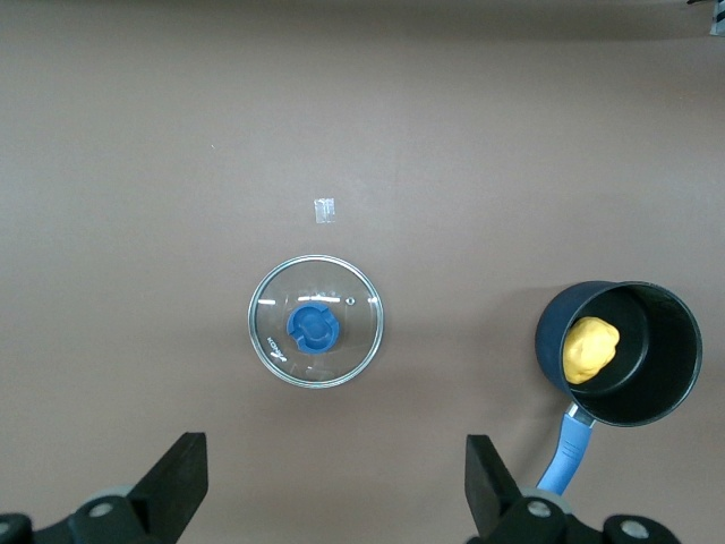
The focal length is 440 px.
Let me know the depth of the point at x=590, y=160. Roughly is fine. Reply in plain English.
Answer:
The distance from the camera to the point at x=590, y=160 is 56cm.
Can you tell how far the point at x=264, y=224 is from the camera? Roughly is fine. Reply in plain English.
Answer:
The z-distance from the camera to the point at x=264, y=224 is 56cm.
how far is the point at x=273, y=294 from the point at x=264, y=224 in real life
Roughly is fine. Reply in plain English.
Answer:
From the point at x=264, y=224 to the point at x=273, y=294 it is 9cm.
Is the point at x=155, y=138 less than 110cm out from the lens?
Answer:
yes
